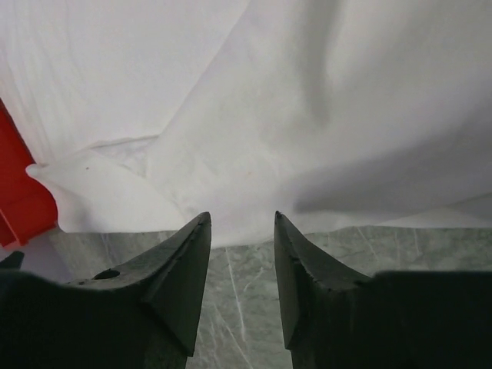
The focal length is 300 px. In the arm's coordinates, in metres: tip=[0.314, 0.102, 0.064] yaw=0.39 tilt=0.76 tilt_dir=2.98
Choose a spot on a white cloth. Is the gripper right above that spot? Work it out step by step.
White cloth: pixel (335, 114)
Spot straight below the gripper: (299, 180)
Gap right in the picture ≈ 0.018 m
Gap up in the picture ≈ 0.044 m
Picture right, in the arm's axes = (cos(yaw), sin(yaw)) = (cos(0.39), sin(0.39)) = (0.925, 0.380)
Picture up, in the arm's axes = (-sin(yaw), cos(yaw)) = (-0.380, 0.925)
Move = gap right * picture right + gap up * picture up = 0.018 * (0.925, 0.380) + 0.044 * (-0.380, 0.925) = (0.000, 0.048) m
Target = tip + move = (0.314, 0.102) + (0.000, 0.048) = (0.314, 0.150) m
Distance to move = sqrt(0.000^2 + 0.048^2) = 0.048 m
Lined up (within 0.02 m)? 0.048 >= 0.02, so no
